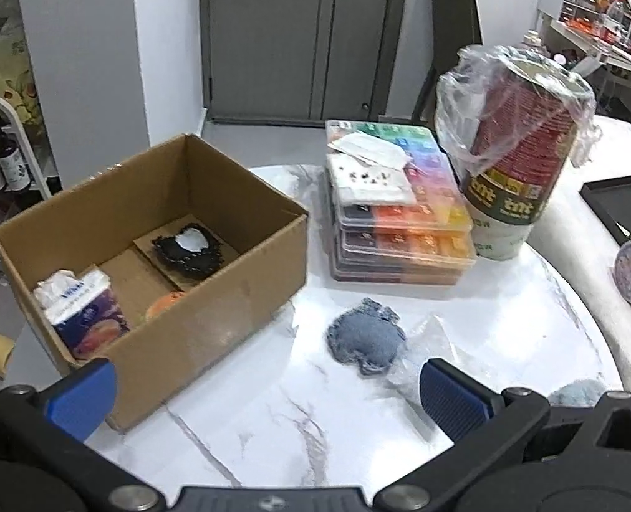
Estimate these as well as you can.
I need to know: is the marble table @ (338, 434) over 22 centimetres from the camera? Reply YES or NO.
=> YES
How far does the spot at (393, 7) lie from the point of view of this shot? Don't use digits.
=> One hundred sixty-three centimetres
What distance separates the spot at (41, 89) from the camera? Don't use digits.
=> Eighty-two centimetres
